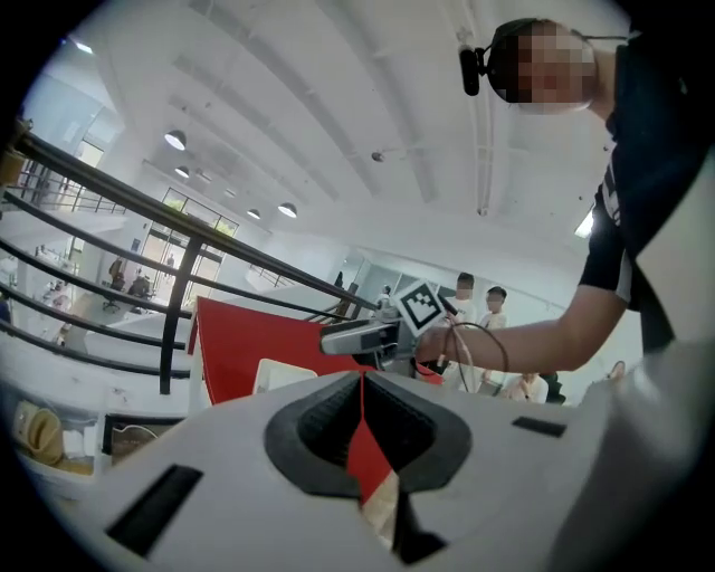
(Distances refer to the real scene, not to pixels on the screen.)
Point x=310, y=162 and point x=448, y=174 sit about 345.3cm from each other.
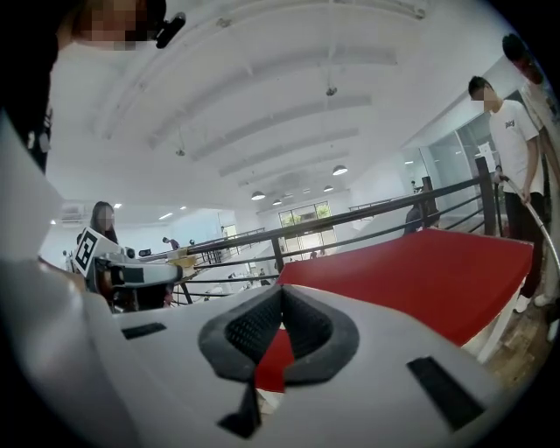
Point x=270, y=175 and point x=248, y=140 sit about 231.6cm from each other.
